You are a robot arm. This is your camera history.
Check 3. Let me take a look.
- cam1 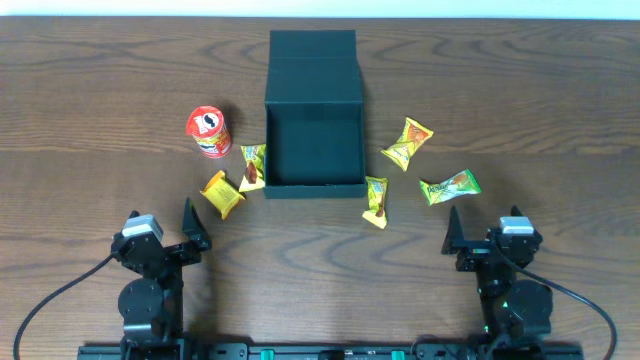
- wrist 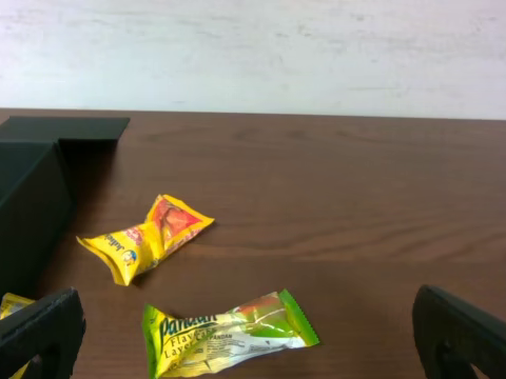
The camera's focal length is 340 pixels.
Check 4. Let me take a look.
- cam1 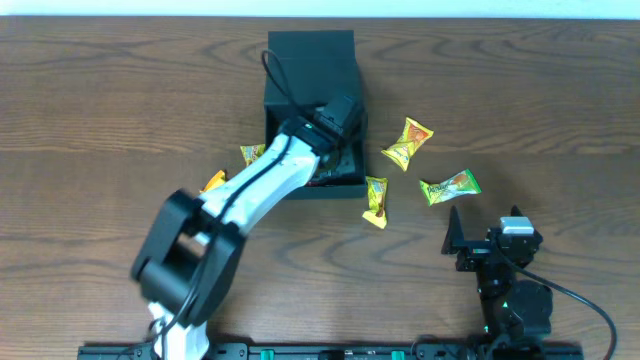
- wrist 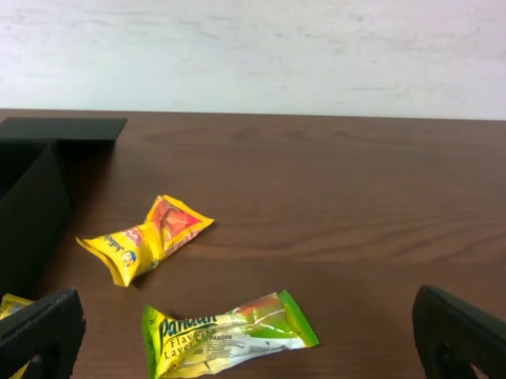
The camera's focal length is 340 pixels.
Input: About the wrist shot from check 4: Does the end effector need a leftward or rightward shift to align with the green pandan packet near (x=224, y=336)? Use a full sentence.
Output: To grasp the green pandan packet near (x=224, y=336), the jaws have to slide left.
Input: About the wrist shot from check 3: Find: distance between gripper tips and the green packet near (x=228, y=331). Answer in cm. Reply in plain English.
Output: Distance from the fingertips to the green packet near (x=228, y=331): 16.5 cm.
